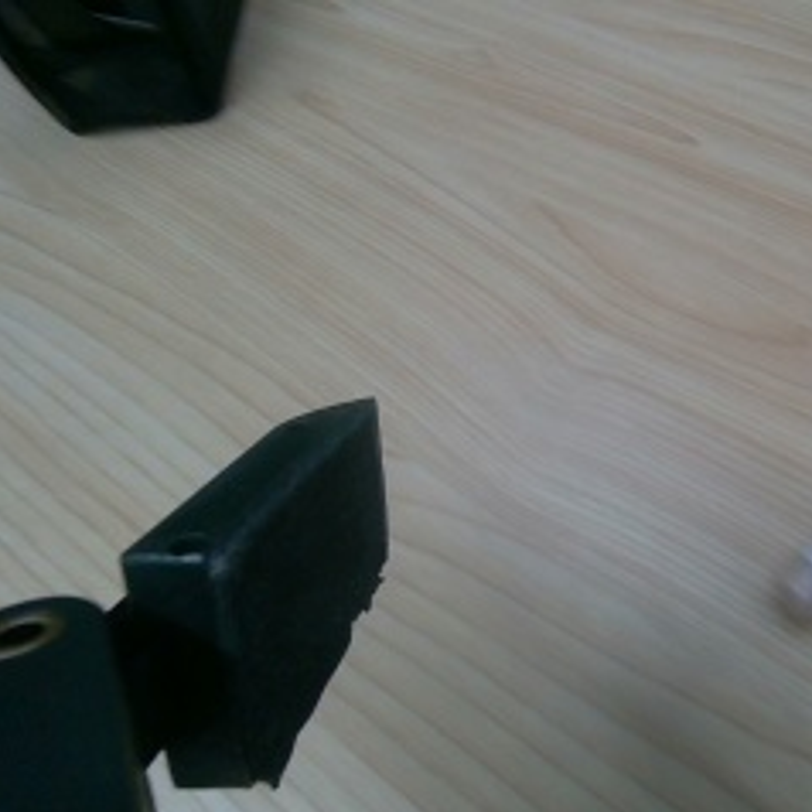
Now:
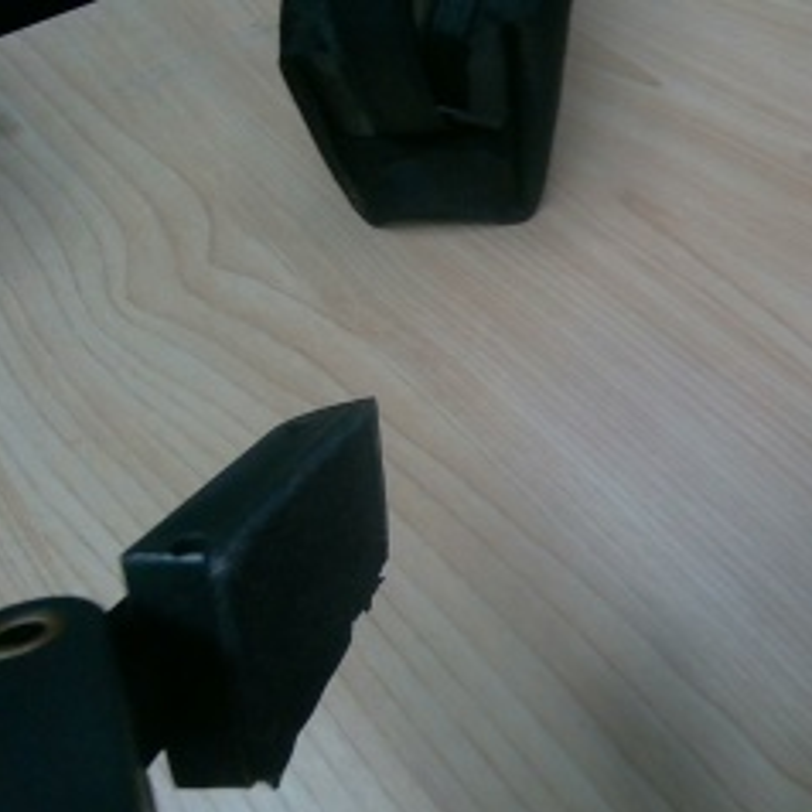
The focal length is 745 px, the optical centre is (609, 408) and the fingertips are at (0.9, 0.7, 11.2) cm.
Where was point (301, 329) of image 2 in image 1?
[9, 216]
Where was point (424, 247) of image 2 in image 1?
[125, 148]
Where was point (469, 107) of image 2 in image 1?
[127, 14]
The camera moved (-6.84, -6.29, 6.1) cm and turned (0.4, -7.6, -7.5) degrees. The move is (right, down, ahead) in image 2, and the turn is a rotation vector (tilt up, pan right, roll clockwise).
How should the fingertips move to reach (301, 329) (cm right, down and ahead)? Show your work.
Same point in image 1: (9, 216)
Lens distortion: small
With the camera's turn undone = (9, 216) rotated by (-0.4, 7.6, 7.5) degrees = (184, 174)
Disparity in y = 174 - 329 = -155 px
Pixels from centre = 174 - 408 = -234 px
Depth = (focal length × move down - pixels from centre × move ahead) / disparity = (745 × (-6.29) - (-234) × 6.1) / (-155) = (-4686.05 - (-1427.4)) / (-155) = -3258.65 / (-155) = 21.0 cm
Right of the camera = (x - centre x) × depth / focal length = (301 - 609) × 21.0 / 745 = -8.7 cm
Down from the camera = (y - centre y) × depth / focal length = (329 - 408) × 21.0 / 745 = -2.2 cm
From the fingertips = (right, down, depth) - fingertips = (-8.7, -2.2, 21.0) - (0.9, 0.7, 11.2) = (-9.6, -2.9, 9.8) cm
Is that point where the fingertips would close? no
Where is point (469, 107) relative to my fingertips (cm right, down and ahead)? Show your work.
Same point in image 1: (127, 14)
Lens distortion: small
With the camera's turn undone = (127, 14) rotated by (-0.4, 7.6, 7.5) degrees = (308, -2)
Disparity in x = 308 - 469 = -161 px
Pixels from centre = 308 - 609 = -301 px
Depth = (focal length × move right - pixels from centre × move ahead) / disparity = (745 × (-6.84) - (-301) × 6.1) / (-161) = (-5095.8 - (-1836.1)) / (-161) = -3259.7 / (-161) = 20.2 cm
Right of the camera = (x - centre x) × depth / focal length = (469 - 609) × 20.2 / 745 = -3.8 cm
Down from the camera = (y - centre y) × depth / focal length = (107 - 408) × 20.2 / 745 = -8.2 cm
From the fingertips = (right, down, depth) - fingertips = (-3.8, -8.2, 20.2) - (0.9, 0.7, 11.2) = (-4.7, -8.9, 9.0) cm
Is that point where the fingertips would close? no
